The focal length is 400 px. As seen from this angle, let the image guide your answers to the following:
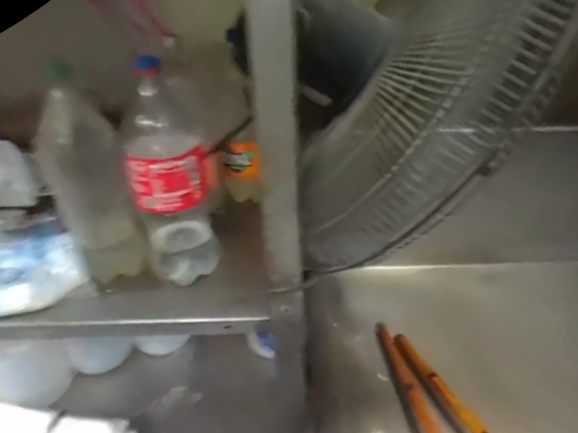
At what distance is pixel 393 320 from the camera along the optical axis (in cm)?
93.2

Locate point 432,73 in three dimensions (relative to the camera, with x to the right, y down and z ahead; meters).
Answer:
(0.131, -0.131, 0.363)

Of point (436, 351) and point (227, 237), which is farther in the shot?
point (436, 351)

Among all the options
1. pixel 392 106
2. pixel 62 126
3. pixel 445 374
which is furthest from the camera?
pixel 445 374

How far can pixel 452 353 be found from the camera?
875 mm

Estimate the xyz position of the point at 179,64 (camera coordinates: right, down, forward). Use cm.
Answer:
(-16.8, -23.4, 61.3)

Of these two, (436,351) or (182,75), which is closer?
(182,75)

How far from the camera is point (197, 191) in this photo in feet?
1.688

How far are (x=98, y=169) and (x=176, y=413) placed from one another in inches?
25.05

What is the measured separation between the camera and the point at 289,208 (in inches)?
16.33

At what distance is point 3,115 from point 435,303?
110.5 centimetres

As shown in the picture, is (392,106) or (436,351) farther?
(436,351)

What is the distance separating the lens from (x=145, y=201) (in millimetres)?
483

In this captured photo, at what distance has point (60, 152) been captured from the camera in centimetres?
51.0

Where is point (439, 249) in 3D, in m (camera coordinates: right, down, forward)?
(0.436, 0.096, 1.152)

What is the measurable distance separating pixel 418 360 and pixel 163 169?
0.567m

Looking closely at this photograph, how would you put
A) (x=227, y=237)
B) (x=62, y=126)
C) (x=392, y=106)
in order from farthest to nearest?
(x=227, y=237) → (x=62, y=126) → (x=392, y=106)

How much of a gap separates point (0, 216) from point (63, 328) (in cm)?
33.4

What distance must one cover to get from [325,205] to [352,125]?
0.323 ft

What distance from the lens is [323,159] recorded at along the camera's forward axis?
454mm

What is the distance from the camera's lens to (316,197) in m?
0.470

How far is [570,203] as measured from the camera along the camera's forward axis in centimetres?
89.5

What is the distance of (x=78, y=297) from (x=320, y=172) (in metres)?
0.380
